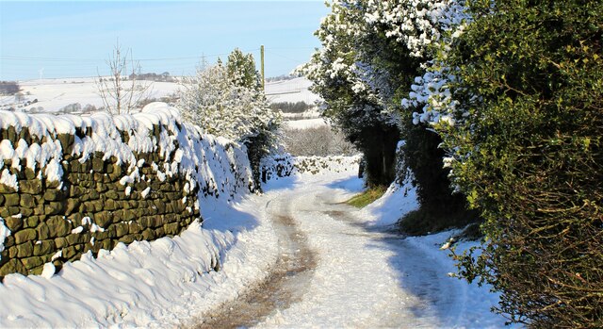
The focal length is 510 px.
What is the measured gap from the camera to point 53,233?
25.5 ft

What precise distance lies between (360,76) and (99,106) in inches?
596

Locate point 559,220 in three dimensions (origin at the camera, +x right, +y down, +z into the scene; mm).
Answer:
(2291, 494, 4539)

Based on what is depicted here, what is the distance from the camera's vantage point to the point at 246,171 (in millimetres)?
31797

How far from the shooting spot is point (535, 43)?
4.80 m

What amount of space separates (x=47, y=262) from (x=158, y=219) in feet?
11.1

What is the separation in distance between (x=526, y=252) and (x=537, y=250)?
108mm

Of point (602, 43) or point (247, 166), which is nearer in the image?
point (602, 43)

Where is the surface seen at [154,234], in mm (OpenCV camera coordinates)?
(-3084, 1458, 10680)

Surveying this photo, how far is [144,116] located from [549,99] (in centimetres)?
846

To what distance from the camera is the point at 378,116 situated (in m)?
28.2

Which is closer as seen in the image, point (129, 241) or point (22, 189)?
point (22, 189)

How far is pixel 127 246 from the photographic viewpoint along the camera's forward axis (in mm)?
9609

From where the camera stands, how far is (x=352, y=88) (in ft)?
82.2

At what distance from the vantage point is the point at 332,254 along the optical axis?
14000 mm

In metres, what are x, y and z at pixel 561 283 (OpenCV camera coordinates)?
(2.27, 1.04, 4.47)

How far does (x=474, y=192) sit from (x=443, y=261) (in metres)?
7.70

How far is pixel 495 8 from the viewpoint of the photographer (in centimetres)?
546

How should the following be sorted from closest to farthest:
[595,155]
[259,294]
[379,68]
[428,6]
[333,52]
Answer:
[595,155] → [259,294] → [428,6] → [379,68] → [333,52]

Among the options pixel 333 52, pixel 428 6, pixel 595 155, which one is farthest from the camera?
pixel 333 52

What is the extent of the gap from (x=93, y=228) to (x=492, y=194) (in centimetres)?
663

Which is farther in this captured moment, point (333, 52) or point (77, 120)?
point (333, 52)

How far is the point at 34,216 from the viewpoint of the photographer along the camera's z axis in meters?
7.48
